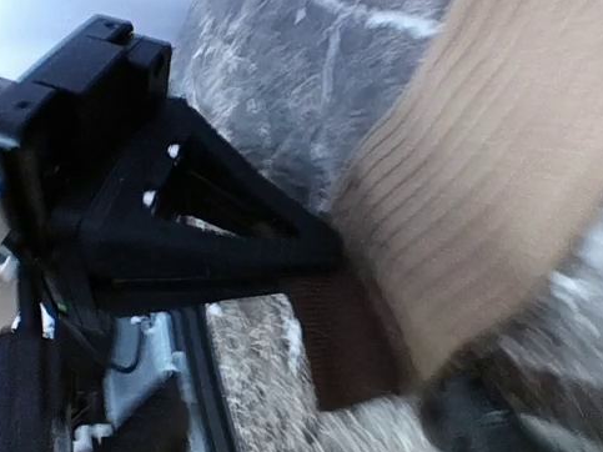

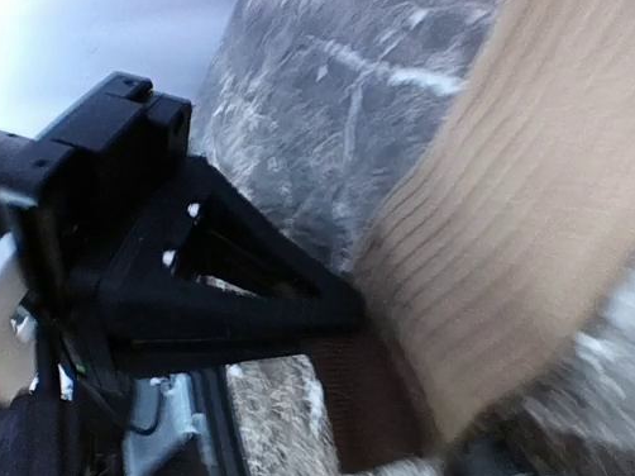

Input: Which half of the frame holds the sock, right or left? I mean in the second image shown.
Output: right
